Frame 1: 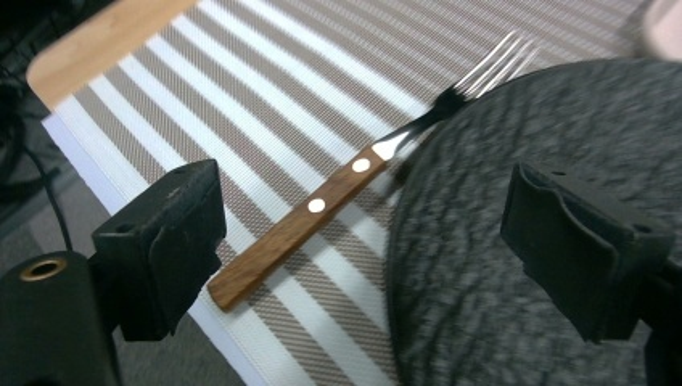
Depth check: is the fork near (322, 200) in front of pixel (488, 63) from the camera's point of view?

Yes.

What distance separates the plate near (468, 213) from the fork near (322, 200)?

My estimate is 0.065 m.

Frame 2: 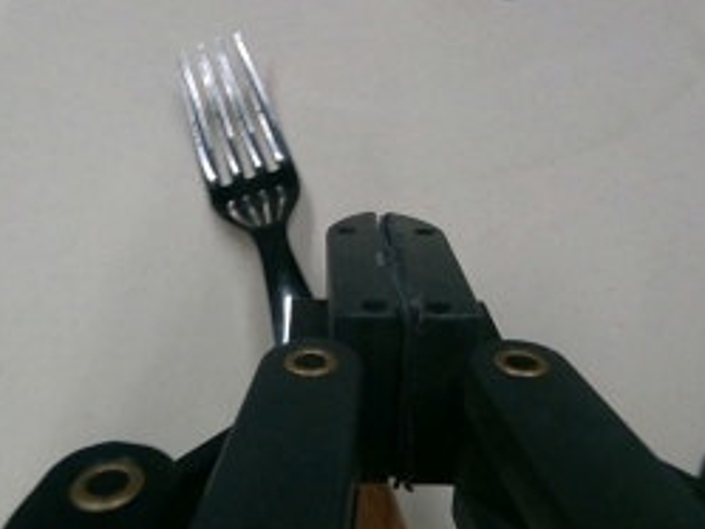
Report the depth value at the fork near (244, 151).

Around 0.168 m.

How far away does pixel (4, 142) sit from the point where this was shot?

Roughly 0.175 m.

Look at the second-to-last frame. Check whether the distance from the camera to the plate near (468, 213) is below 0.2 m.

Yes.

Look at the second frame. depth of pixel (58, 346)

0.140 m from the camera.

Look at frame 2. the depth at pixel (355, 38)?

Close to 0.189 m.

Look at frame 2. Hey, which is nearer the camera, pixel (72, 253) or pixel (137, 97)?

Pixel (72, 253), it seems.

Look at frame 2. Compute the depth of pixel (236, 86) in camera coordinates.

About 0.181 m.

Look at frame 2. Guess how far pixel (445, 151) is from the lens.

Roughly 0.164 m.

